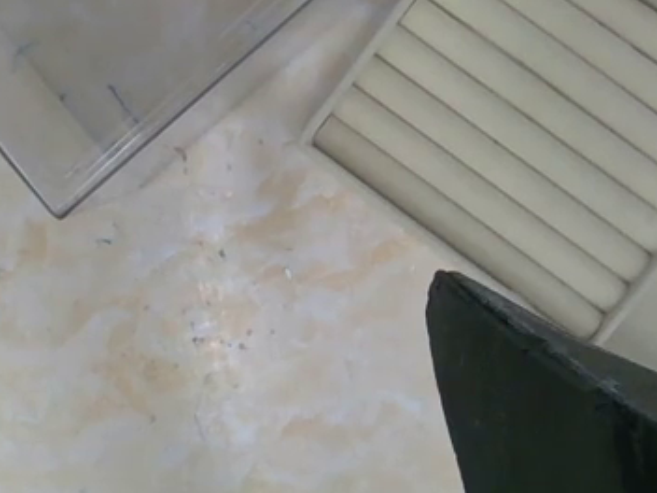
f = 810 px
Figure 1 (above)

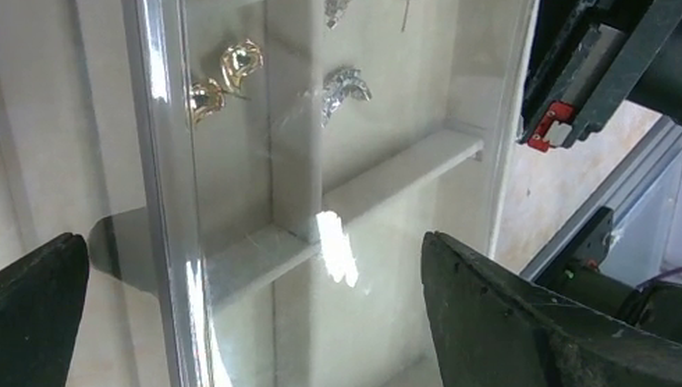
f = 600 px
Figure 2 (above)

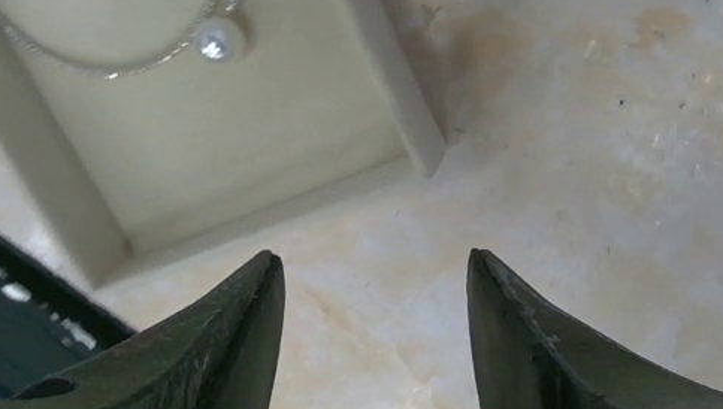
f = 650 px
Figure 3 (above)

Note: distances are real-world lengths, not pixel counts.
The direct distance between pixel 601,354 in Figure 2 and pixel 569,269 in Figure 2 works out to 547mm.
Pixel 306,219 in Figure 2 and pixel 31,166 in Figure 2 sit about 81mm from each other.
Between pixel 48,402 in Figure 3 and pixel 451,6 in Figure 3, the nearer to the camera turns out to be pixel 48,402 in Figure 3.
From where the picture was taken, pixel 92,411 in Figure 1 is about 373mm away.
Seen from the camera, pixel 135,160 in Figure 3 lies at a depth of 238mm.
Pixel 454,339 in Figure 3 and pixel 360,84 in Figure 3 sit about 97mm from each other.
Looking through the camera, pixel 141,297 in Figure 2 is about 130mm away.
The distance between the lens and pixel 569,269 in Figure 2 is 598mm.
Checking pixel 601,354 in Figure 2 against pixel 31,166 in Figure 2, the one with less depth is pixel 601,354 in Figure 2.
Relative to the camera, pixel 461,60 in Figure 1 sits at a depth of 345mm.
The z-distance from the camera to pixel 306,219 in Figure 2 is 180mm.
